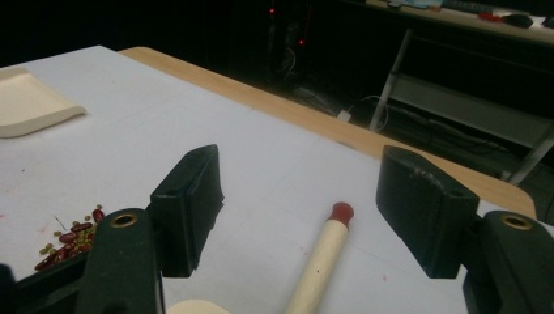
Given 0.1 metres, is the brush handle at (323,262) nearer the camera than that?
Nope
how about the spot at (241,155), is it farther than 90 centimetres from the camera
Nope
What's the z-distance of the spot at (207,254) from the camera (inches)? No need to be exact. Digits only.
10
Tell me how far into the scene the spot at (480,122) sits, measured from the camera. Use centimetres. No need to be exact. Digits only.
141
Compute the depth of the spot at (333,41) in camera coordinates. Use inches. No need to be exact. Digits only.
68
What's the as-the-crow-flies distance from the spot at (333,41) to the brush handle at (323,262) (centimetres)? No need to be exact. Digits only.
171
